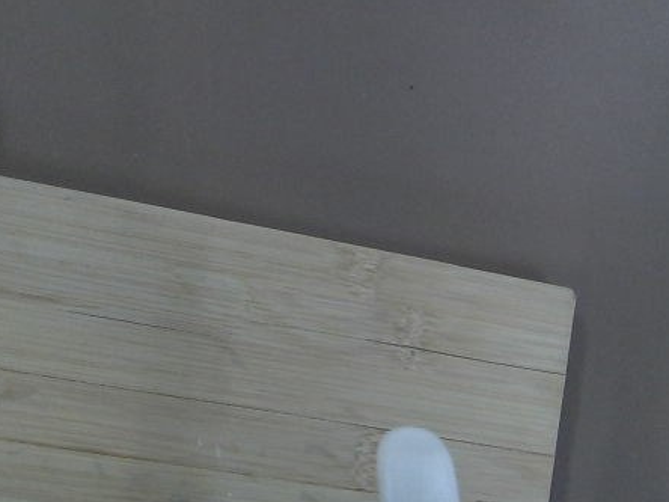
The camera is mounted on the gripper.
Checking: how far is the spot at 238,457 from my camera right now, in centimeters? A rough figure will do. 24 cm
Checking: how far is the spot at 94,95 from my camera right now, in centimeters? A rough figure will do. 27 cm
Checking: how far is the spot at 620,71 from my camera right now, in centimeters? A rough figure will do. 30 cm
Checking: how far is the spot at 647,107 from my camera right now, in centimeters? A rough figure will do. 30 cm
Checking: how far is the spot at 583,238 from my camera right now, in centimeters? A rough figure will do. 29 cm
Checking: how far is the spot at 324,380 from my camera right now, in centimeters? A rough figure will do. 25 cm
